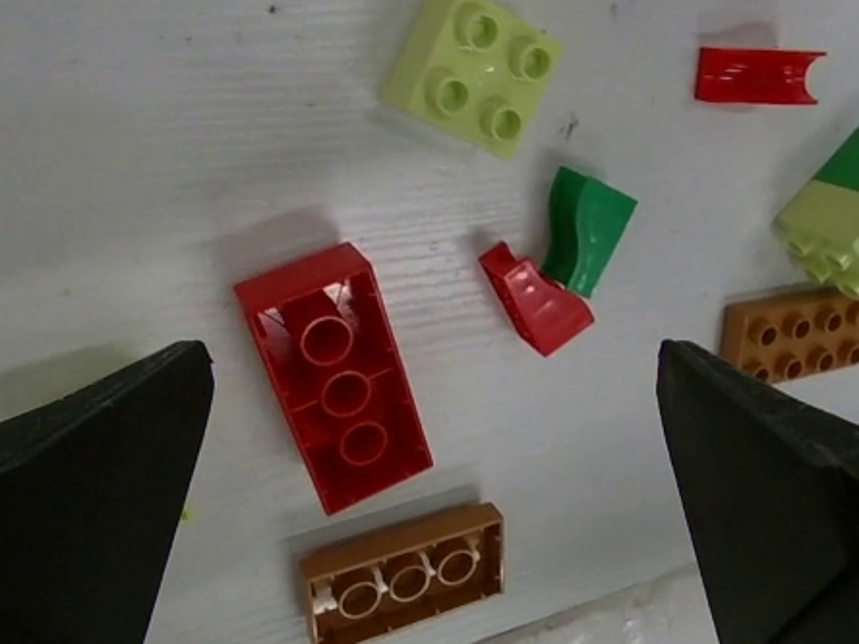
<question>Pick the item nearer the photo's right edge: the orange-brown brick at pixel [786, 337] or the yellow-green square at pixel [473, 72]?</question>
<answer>the orange-brown brick</answer>
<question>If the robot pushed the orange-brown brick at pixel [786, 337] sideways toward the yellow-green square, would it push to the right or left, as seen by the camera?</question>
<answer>left</answer>
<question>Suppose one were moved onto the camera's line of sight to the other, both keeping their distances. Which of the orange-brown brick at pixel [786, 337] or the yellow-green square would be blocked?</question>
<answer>the orange-brown brick</answer>
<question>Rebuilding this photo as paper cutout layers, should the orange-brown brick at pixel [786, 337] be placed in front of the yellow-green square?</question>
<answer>no</answer>
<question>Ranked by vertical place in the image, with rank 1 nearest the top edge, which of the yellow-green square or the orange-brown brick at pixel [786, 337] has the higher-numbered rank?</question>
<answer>the orange-brown brick</answer>
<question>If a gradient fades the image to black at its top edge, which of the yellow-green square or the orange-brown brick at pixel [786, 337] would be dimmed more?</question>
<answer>the yellow-green square</answer>
